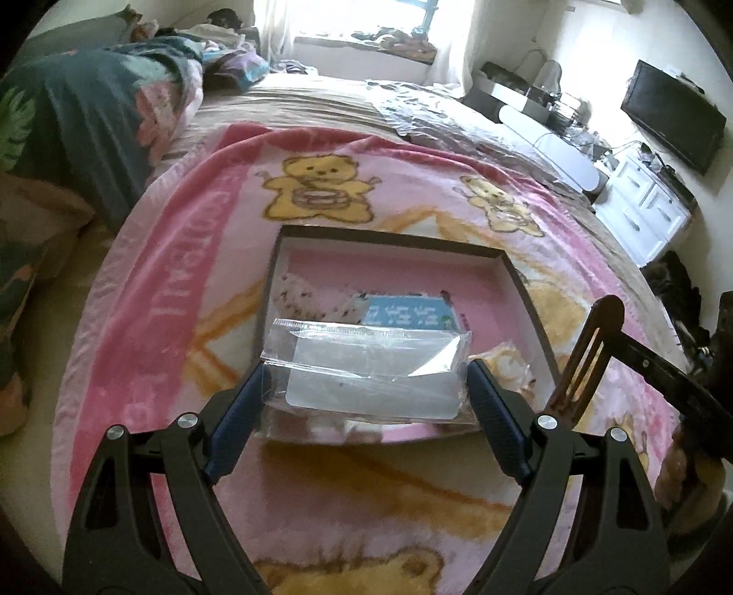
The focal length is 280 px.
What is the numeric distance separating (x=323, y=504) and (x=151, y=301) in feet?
0.87

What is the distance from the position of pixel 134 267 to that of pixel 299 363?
30.8cm

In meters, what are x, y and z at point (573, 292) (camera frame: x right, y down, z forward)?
(0.374, 0.002, 0.410)

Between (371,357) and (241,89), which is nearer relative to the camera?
(371,357)

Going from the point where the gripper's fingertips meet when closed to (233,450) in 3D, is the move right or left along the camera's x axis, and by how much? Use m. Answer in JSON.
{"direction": "left", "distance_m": 0.041}

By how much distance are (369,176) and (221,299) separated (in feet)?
1.13

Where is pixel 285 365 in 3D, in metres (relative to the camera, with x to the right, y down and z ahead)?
(-0.033, 0.030, 0.109)

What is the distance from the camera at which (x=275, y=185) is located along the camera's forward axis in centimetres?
41.2

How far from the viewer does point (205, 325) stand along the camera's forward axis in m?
0.25

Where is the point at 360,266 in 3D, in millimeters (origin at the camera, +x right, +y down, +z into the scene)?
(-6, -30, 333)

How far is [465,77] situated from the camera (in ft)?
6.30

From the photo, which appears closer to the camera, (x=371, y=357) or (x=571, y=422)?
(x=371, y=357)

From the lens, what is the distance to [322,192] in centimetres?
42.2

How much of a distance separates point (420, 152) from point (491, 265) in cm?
35.9

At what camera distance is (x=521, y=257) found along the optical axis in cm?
43.6

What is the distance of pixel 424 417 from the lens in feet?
0.33

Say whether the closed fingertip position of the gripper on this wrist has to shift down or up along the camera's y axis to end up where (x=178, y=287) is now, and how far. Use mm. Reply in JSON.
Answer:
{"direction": "up", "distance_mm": 40}

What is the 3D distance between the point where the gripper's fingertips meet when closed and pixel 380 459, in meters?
0.13

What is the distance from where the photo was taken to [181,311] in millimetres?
251

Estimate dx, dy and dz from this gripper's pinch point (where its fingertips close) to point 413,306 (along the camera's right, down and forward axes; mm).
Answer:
(53, -18, 178)

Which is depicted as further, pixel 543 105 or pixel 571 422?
pixel 543 105

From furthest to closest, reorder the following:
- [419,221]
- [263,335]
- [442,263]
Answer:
[419,221]
[442,263]
[263,335]

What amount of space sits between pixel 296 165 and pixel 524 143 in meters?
1.21

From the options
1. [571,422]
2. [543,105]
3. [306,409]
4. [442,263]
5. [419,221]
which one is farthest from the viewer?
[543,105]

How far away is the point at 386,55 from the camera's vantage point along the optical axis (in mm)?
1912

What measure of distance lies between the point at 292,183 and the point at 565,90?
8.246 ft

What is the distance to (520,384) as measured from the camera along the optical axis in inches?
9.50
